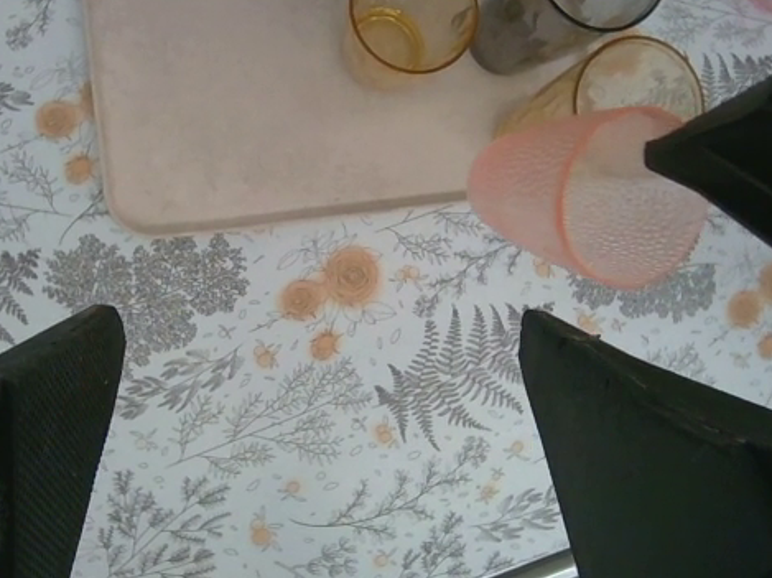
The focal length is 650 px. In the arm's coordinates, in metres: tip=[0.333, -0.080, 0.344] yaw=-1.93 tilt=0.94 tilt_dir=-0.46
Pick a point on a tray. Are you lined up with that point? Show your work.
Tray: pixel (237, 122)
Where the gripper would land, going straight down: (263, 294)
Offset right in the image: about -0.020 m
Offset up in the image: about 0.126 m
Image right, in the arm's axes = (cos(yaw), sin(yaw)) = (cos(-1.93), sin(-1.93)) = (-0.352, -0.936)
Image up, in the arm's axes = (-sin(yaw), cos(yaw)) = (0.936, -0.352)
Move = offset right * image right + offset up * image up = -0.020 * (-0.352, -0.936) + 0.126 * (0.936, -0.352) = (0.125, -0.026) m
Goal = tip + move = (0.333, -0.080) + (0.125, -0.026) = (0.458, -0.106) m
Length of the move = sqrt(0.125^2 + (-0.026)^2) = 0.128 m
Lined up (within 0.02 m)? 0.128 >= 0.02, so no
